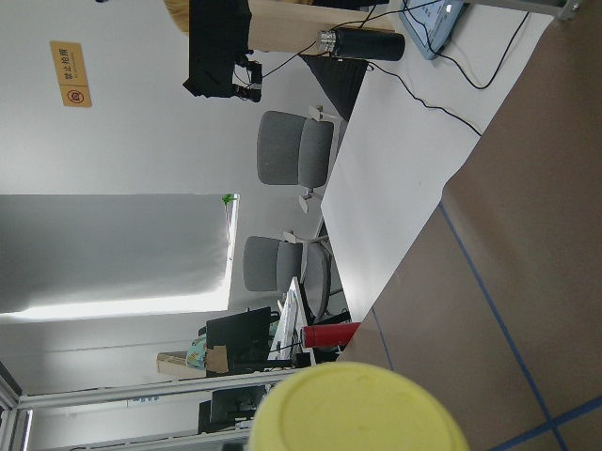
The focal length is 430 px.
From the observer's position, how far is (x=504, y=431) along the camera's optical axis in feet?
2.184

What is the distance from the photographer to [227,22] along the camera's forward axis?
1093 mm

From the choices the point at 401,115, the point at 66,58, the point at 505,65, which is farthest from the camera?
the point at 66,58

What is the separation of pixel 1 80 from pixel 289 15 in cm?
213.9

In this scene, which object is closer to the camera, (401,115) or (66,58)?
(401,115)

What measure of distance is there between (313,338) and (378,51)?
0.831 metres

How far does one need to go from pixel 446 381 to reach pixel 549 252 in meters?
0.352

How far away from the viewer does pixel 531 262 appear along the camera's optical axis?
607 mm

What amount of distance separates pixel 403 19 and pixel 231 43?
442 millimetres

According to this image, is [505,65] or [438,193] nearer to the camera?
[505,65]

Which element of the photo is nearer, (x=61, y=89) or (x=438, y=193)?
(x=438, y=193)

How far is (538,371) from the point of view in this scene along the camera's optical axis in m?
0.598

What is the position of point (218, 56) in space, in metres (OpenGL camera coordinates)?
(-0.224, 0.449, -1.167)

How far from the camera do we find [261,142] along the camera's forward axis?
98.72 inches

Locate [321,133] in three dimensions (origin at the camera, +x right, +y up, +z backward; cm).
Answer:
(10.8, 51.1, -245.9)

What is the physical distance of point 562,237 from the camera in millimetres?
558

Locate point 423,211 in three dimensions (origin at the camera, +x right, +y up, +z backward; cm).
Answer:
(29.9, 3.0, -106.8)

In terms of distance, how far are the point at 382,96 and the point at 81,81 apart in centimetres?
203.4

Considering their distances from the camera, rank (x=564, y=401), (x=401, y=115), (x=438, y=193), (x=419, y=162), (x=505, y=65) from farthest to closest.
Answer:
1. (x=401, y=115)
2. (x=419, y=162)
3. (x=438, y=193)
4. (x=505, y=65)
5. (x=564, y=401)

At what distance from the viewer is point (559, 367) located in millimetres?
566

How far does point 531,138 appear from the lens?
1.970 ft

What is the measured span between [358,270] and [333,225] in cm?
28.8

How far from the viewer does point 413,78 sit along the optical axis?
1.102 metres
